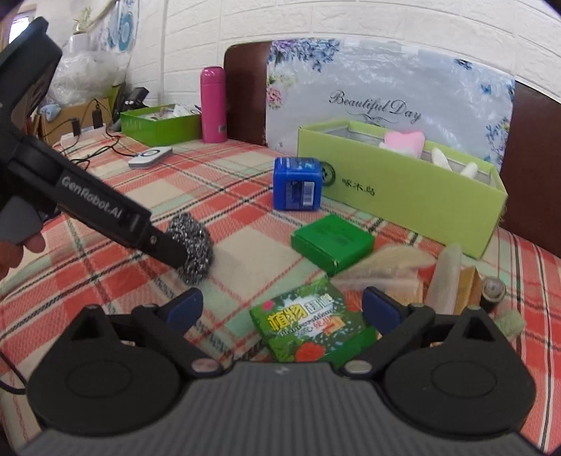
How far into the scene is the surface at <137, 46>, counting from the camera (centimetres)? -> The camera is 82.1 cm from the surface at <137, 46>.
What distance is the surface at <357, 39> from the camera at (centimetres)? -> Maybe 37.4 cm.
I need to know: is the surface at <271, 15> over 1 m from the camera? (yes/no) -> no
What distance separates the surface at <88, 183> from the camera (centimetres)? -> Estimated at 9.3 cm.
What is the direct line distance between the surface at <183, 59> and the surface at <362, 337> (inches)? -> roughly 35.7 in
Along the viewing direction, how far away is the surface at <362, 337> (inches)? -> Roughly 5.5 in.
